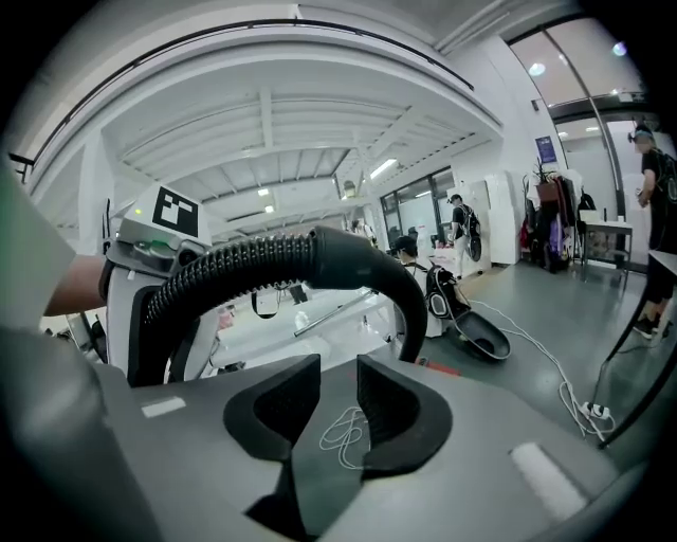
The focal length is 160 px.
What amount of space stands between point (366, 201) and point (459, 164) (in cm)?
384.4

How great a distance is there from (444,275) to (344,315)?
836 mm

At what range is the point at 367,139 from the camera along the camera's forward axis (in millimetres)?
2453

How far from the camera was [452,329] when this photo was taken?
1186 mm

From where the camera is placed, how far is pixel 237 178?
107.4cm

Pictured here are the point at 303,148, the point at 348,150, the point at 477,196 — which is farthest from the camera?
the point at 477,196

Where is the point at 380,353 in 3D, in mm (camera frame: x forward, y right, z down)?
(1221, 343, 645)

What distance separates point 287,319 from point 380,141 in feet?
10.93

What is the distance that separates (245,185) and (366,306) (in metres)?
1.52

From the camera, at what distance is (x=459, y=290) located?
1.15 m

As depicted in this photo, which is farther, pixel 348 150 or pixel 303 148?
pixel 348 150

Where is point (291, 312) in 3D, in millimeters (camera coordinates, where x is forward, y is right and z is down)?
(1468, -444, 364)

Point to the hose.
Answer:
[264,260]

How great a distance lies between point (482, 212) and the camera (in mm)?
2478

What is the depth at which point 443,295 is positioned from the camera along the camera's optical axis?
1.02 metres

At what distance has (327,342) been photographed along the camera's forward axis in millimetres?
1704

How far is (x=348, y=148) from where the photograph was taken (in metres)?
1.03

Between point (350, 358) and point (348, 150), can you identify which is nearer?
point (348, 150)
